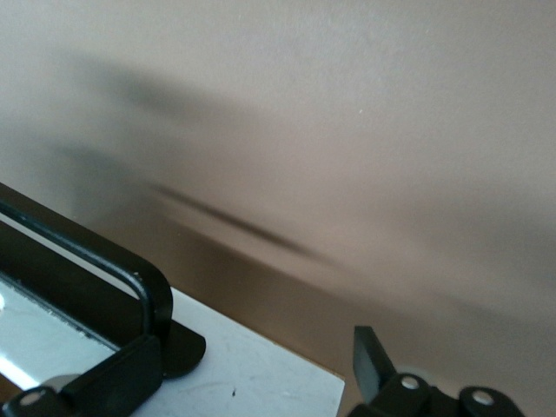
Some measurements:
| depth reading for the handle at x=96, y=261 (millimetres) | 143 |
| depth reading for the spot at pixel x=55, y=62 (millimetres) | 336 |
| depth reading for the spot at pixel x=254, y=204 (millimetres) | 286 |
